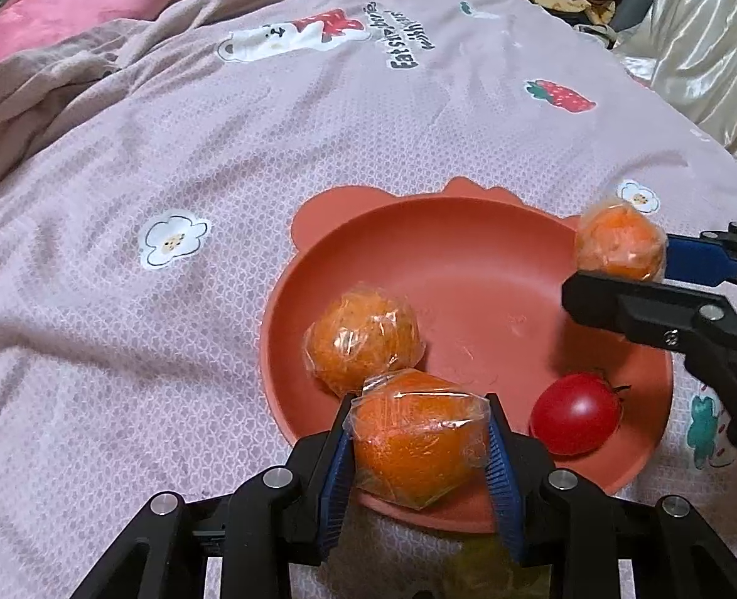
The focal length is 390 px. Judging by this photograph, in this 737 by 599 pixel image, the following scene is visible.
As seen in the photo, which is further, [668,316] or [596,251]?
[596,251]

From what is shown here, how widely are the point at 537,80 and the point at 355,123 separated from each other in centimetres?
20.9

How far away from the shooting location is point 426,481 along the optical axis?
0.291ft

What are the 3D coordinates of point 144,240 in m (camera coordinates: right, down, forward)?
(-0.106, -0.028, 0.158)

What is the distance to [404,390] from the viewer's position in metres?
0.10

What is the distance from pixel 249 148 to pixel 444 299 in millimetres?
132

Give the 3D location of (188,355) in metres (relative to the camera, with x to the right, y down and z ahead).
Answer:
(-0.066, 0.020, 0.129)

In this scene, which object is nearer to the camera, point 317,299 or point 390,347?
point 390,347

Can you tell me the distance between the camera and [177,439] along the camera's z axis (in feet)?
0.40

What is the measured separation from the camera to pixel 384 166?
20.0 centimetres

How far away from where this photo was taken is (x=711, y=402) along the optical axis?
0.13 metres

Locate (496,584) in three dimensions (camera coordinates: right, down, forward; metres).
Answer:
(0.034, 0.081, 0.083)

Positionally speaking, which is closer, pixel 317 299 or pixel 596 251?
pixel 596 251

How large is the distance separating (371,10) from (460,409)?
0.50m

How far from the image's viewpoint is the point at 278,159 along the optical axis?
0.632ft

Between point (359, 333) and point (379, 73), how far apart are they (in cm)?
23.5

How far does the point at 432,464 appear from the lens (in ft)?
0.29

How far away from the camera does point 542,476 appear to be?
73 mm

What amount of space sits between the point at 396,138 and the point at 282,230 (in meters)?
0.09

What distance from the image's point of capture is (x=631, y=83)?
358 millimetres

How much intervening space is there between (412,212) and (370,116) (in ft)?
0.33

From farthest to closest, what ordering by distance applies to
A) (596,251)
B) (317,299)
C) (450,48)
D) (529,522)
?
(450,48) → (317,299) → (596,251) → (529,522)

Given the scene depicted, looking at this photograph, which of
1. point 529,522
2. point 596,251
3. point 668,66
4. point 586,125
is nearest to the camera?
point 529,522
